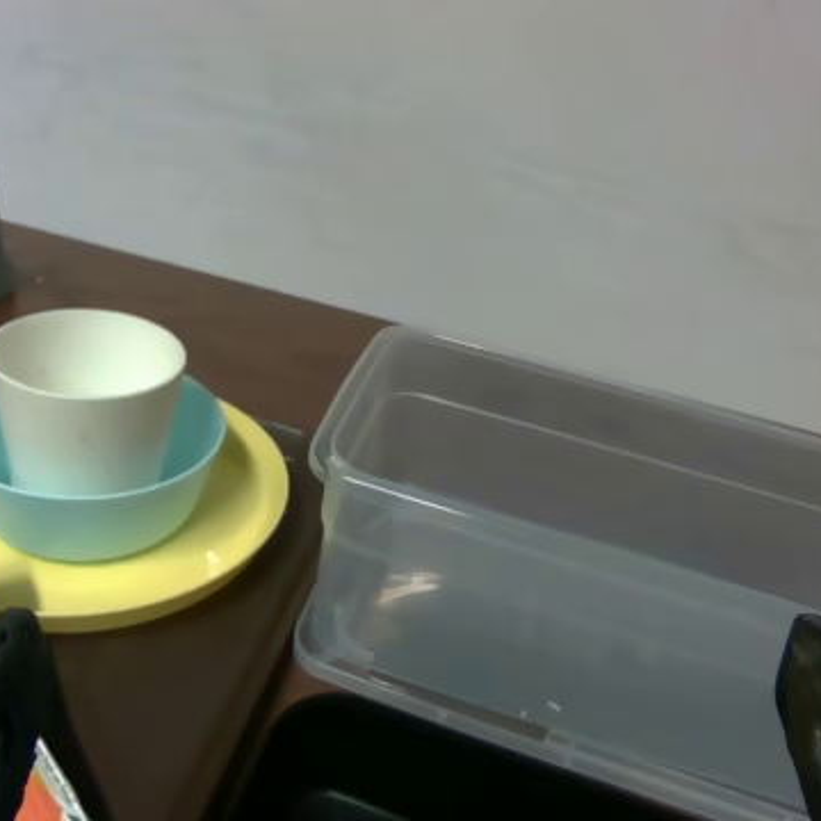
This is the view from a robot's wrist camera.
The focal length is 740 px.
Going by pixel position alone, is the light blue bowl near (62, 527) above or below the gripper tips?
above
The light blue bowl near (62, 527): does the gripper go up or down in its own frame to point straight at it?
down
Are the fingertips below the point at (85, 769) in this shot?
no
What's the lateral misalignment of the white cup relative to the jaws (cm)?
14.2 to the left
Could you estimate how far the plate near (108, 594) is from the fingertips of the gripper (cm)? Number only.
25.0
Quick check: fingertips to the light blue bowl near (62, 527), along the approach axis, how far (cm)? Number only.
17.9
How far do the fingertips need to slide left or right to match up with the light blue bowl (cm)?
14.0 to the left
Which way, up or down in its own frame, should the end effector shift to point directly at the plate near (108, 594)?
down
